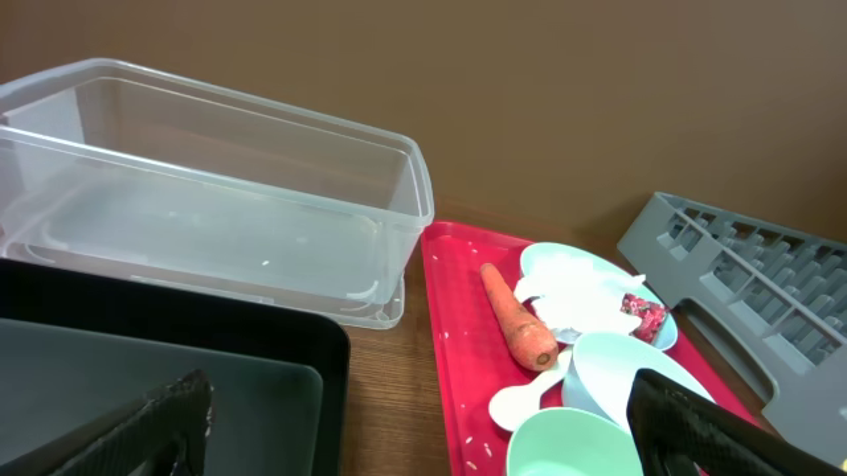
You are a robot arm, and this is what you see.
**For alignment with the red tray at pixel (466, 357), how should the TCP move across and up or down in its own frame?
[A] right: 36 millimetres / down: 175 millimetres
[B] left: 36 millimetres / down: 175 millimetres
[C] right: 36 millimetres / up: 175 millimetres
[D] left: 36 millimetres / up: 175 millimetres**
[A]

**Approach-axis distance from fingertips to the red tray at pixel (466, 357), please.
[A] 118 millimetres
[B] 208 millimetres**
[B]

